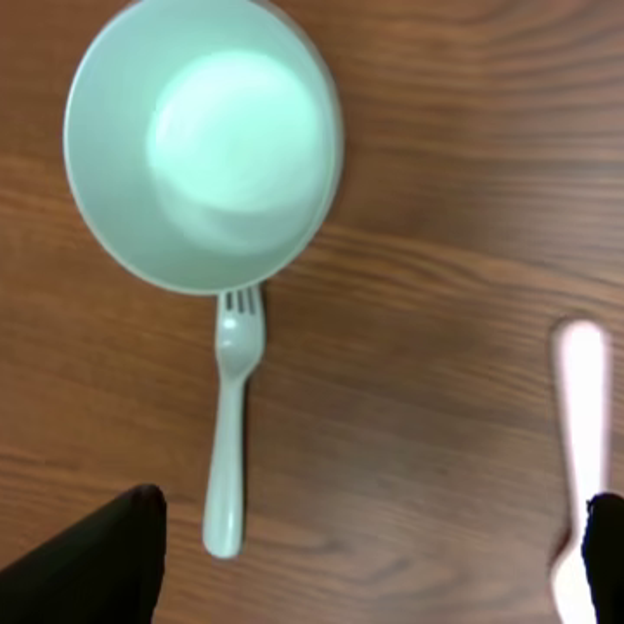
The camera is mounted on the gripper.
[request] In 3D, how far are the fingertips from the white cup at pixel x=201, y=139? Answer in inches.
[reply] approx. 8.9 inches
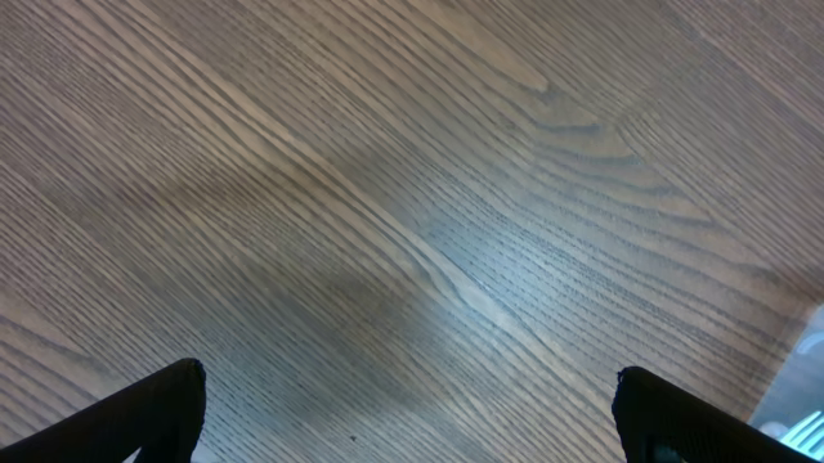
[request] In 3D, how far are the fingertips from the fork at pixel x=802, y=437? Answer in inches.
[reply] approx. 11.7 inches
